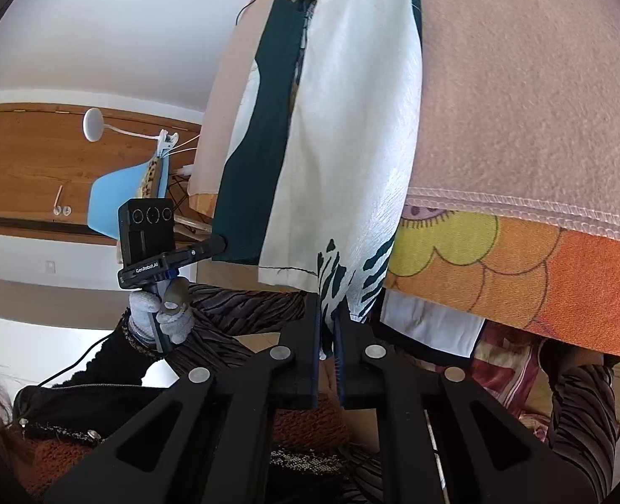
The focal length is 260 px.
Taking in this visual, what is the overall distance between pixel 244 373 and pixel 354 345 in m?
0.038

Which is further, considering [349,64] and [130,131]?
[130,131]

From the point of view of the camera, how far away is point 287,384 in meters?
0.069

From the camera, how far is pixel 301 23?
188 mm

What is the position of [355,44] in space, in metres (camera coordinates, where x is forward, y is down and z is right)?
(0.125, -0.133, 0.028)

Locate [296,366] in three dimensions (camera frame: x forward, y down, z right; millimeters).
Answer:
(75, 36, -5)

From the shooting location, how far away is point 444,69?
0.291 ft

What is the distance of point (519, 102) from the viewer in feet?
0.210

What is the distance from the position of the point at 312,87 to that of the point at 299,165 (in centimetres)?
5.8

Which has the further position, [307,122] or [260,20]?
[260,20]

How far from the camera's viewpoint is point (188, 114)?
1535 mm

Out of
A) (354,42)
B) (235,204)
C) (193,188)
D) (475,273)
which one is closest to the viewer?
(475,273)

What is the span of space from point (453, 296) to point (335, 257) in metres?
0.061

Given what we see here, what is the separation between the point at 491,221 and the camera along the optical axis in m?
0.082

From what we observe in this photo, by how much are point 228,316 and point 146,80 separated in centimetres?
143.6

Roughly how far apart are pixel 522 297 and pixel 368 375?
0.065m

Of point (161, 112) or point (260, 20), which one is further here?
point (161, 112)

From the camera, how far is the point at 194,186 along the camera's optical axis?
518mm

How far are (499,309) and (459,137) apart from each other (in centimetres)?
7.4

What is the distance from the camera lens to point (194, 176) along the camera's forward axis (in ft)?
1.745

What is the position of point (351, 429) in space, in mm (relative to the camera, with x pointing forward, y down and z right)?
(316, 265, 59)

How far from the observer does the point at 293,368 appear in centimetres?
7.5

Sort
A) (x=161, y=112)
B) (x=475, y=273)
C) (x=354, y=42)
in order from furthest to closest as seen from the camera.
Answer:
(x=161, y=112) > (x=354, y=42) > (x=475, y=273)
